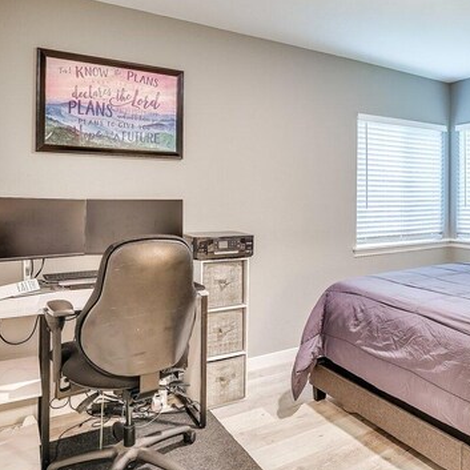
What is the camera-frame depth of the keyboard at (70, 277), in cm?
250.4
